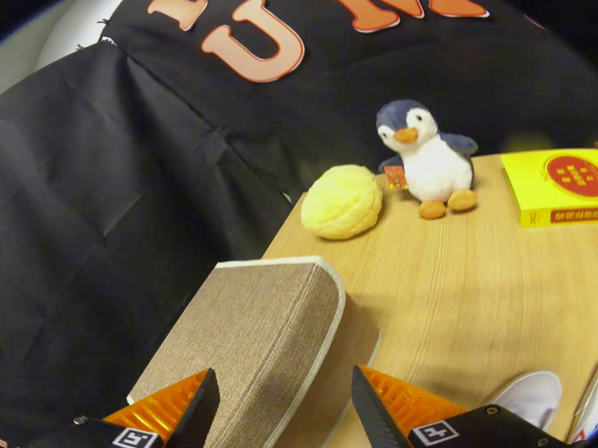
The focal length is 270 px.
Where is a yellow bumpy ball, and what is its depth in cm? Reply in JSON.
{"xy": [342, 200], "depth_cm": 49.6}
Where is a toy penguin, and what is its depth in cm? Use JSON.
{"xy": [437, 152], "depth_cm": 37.8}
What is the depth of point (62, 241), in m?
0.675
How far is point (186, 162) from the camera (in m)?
0.910
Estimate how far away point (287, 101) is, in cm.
70.5
